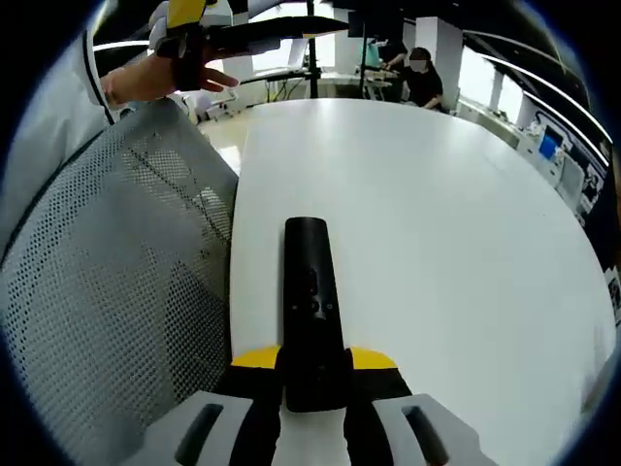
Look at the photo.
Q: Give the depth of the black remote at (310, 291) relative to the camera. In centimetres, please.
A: 12.8 centimetres
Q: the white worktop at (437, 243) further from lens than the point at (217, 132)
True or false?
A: False
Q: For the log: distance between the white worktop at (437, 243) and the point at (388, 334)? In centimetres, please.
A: 10.9 centimetres
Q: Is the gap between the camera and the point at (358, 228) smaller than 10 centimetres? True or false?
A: False
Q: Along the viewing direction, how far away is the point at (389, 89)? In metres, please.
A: 1.555 metres
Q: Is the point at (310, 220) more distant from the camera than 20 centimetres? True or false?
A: False
